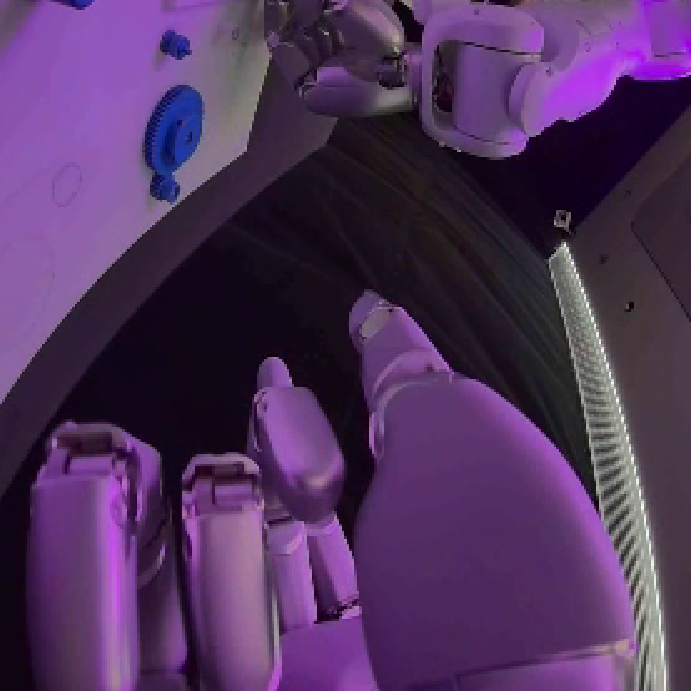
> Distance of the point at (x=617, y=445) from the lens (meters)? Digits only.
1.516
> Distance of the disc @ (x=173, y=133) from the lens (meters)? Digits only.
0.235
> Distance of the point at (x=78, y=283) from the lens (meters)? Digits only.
0.224
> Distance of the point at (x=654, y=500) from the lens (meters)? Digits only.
1.142
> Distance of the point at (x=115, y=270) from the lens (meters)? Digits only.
0.278
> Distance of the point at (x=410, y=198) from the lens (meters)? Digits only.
1.571
